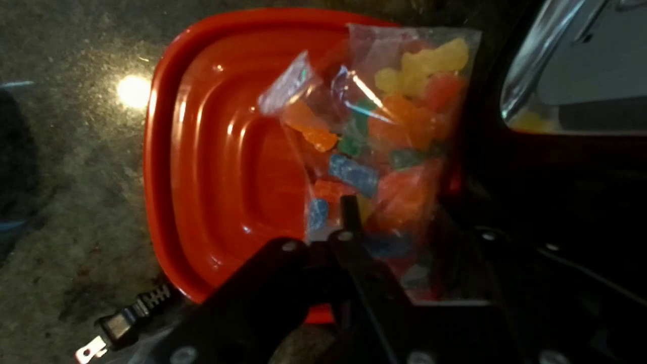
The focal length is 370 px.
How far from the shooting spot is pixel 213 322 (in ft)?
0.29

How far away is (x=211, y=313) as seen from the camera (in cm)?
9.0

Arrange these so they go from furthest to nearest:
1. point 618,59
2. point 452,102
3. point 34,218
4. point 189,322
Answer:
point 34,218
point 452,102
point 618,59
point 189,322

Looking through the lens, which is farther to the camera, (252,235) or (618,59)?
(252,235)

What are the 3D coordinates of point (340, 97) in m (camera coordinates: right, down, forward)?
(0.006, -0.037, 0.158)

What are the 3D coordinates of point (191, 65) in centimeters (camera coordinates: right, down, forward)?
(-6.5, -5.7, 17.9)

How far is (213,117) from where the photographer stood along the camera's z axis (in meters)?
0.18

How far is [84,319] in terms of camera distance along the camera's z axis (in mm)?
210

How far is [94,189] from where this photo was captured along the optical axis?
0.20 metres

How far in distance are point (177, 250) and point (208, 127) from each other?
65 mm

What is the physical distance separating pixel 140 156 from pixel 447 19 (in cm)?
17.2

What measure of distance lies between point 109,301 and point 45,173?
77mm

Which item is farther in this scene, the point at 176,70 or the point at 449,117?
the point at 176,70

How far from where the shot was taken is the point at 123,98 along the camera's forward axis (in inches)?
7.42

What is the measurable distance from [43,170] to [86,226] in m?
0.04

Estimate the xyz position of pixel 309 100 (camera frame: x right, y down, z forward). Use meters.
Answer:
(-0.007, -0.037, 0.164)

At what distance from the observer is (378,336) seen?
7.4cm

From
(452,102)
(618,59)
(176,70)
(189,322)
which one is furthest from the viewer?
(176,70)

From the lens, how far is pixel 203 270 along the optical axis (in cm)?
19.2

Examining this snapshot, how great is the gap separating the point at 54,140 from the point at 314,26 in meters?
0.15

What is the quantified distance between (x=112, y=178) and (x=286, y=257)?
13.1 cm

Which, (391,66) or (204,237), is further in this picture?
(204,237)

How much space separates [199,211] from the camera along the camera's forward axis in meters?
0.19
